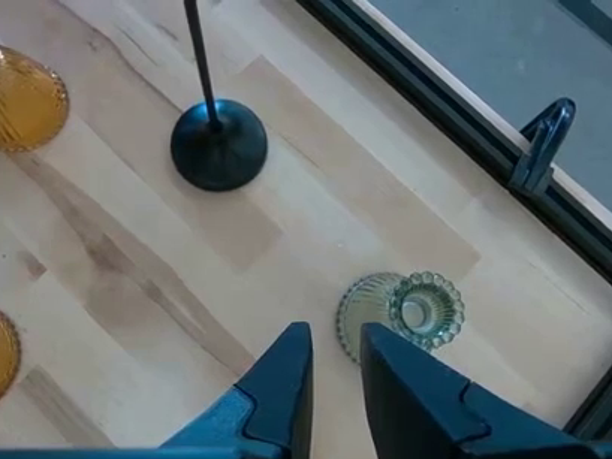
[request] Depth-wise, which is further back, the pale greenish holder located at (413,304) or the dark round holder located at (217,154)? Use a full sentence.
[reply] Between the dark round holder located at (217,154) and the pale greenish holder located at (413,304), the one that lies farther from the camera is the dark round holder.
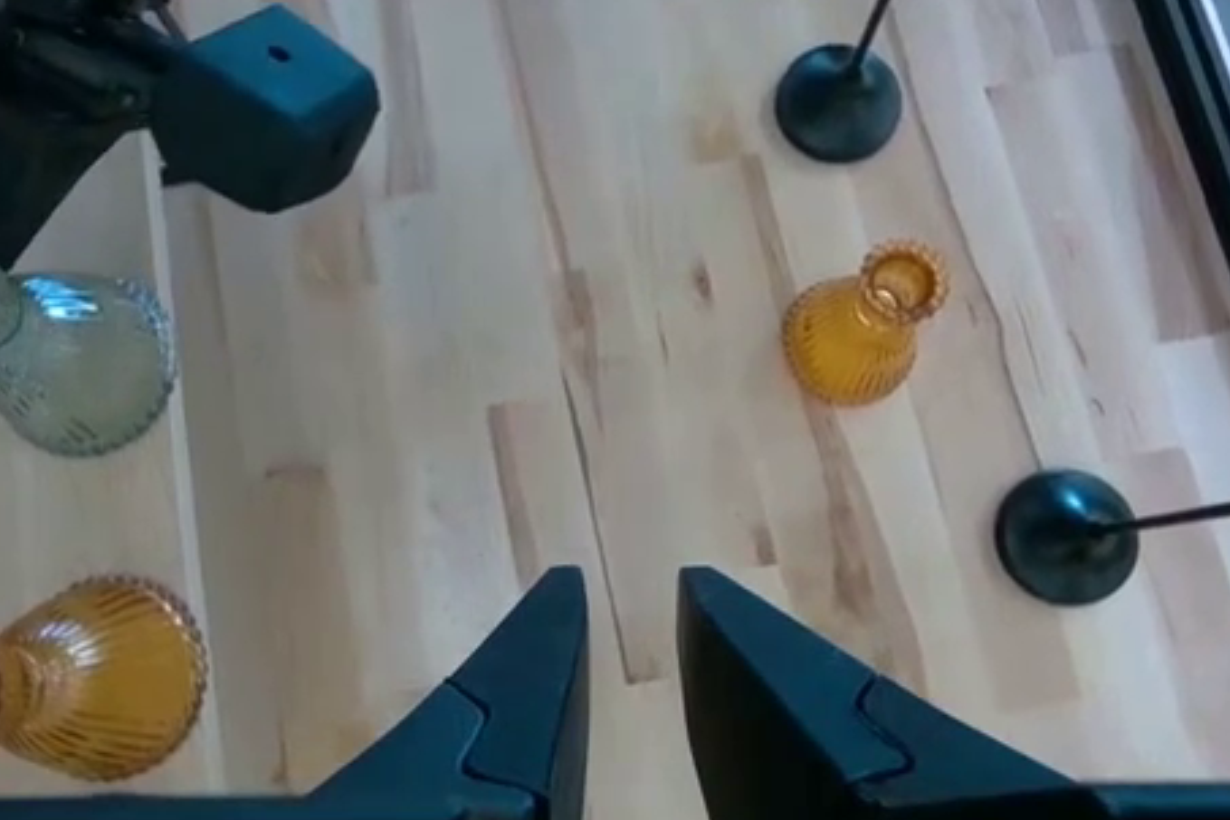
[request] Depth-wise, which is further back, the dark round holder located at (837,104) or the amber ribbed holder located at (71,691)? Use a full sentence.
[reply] Between the amber ribbed holder located at (71,691) and the dark round holder located at (837,104), the one that lies farther from the camera is the dark round holder.
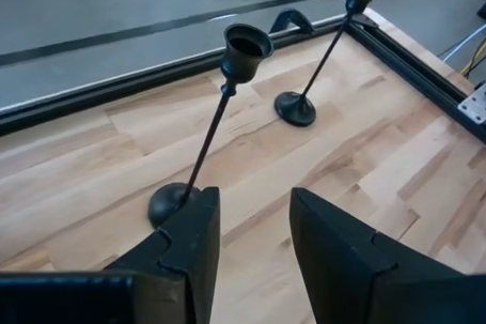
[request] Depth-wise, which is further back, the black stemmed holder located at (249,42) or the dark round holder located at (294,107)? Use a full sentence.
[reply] Between the dark round holder located at (294,107) and the black stemmed holder located at (249,42), the one that lies farther from the camera is the dark round holder.
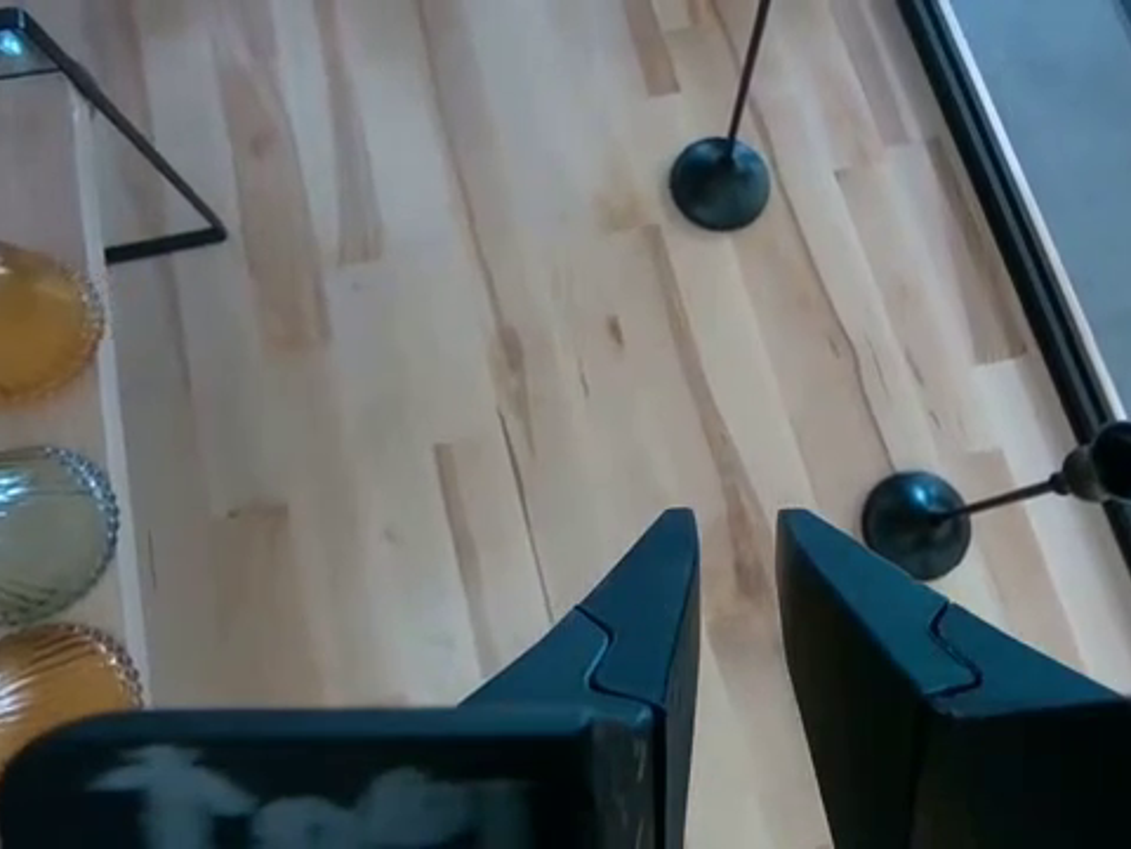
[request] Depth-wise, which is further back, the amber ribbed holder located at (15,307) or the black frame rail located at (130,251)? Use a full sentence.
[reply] Between the black frame rail located at (130,251) and the amber ribbed holder located at (15,307), the one that lies farther from the camera is the black frame rail.
